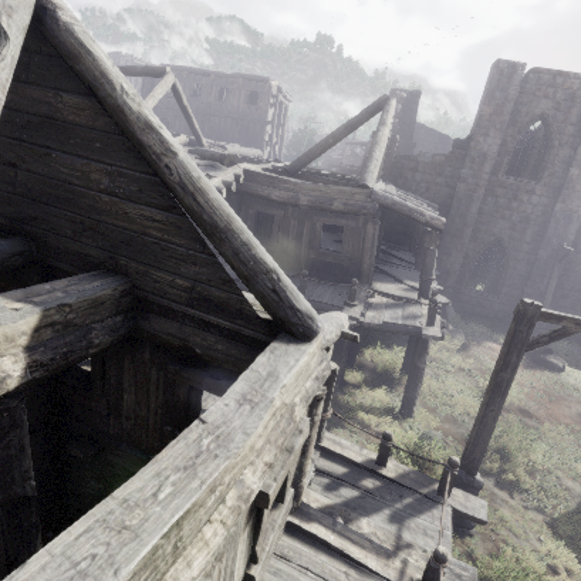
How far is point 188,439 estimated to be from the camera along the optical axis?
3.05 metres

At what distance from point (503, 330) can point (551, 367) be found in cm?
611

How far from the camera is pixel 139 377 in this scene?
6267 mm

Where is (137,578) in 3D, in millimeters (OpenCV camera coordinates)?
(-754, 1413, 2101)

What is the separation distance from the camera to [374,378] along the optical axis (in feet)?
52.1

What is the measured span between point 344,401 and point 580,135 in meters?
18.9

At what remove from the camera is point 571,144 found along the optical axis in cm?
2317

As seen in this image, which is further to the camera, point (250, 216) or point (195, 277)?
point (250, 216)

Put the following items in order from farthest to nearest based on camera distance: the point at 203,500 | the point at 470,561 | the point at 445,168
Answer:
the point at 445,168
the point at 470,561
the point at 203,500

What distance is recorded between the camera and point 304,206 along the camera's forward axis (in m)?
15.3

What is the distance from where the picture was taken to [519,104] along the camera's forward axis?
23173 mm

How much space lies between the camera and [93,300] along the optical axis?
5024mm

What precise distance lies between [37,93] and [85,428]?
490 cm

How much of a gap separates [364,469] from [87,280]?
5.85 m

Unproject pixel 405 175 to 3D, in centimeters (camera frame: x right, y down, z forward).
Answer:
(592, -597, 2476)

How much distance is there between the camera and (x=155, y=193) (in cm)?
533

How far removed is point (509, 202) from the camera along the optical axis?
24.2 metres

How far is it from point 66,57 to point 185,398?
4390 millimetres

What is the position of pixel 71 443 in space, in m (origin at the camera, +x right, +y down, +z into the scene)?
(-3.50, 2.45, 6.88)

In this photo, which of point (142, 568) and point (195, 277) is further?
point (195, 277)

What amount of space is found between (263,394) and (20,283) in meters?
4.35

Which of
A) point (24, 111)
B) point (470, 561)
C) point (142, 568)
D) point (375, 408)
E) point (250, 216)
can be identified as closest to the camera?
point (142, 568)

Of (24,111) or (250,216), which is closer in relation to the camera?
(24,111)
